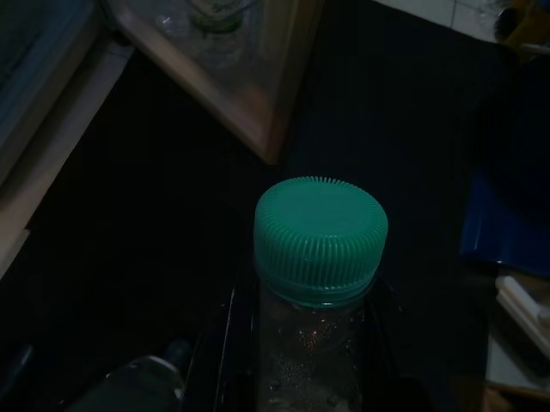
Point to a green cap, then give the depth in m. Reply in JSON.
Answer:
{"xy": [320, 236], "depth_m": 0.066}

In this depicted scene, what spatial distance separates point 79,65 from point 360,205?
90.6 cm

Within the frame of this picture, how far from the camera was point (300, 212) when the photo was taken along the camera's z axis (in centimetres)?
7.2

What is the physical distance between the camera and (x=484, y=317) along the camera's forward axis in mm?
733

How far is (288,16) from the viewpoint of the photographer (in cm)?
37.9

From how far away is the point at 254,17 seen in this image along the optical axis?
38.2 centimetres

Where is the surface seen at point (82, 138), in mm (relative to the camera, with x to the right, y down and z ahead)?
(-412, -134, 743)

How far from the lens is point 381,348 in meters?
0.070

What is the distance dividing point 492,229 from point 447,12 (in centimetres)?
65.6

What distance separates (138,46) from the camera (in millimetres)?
801

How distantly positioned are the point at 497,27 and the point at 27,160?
4.214 ft

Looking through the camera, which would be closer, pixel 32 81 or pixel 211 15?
pixel 211 15

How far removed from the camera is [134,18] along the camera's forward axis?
770 millimetres

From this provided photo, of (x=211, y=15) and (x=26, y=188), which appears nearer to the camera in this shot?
(x=211, y=15)

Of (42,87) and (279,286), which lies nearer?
(279,286)

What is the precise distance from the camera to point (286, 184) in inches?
3.18

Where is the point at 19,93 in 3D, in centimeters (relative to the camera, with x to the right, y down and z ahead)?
(-48.4, -20.4, 66.1)

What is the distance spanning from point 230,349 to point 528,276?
906 millimetres
